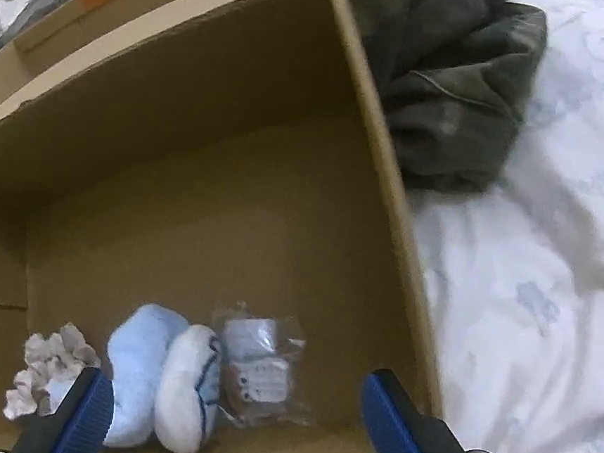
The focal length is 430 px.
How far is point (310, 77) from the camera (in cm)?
20.3
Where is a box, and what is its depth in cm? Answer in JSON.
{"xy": [202, 159], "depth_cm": 26.6}
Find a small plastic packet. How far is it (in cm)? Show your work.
Position in the image: (261, 347)
Edges: (258, 317), (267, 422)
Apparent size = √((267 − 258)² + (422 − 317)²) = 105 px
Real size ≈ 5.8 cm
Distance from the camera = focal length × real size / apparent size = 430 × 5.8 / 105 = 23.8 cm
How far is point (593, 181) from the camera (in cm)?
18.5
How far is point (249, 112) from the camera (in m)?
0.233
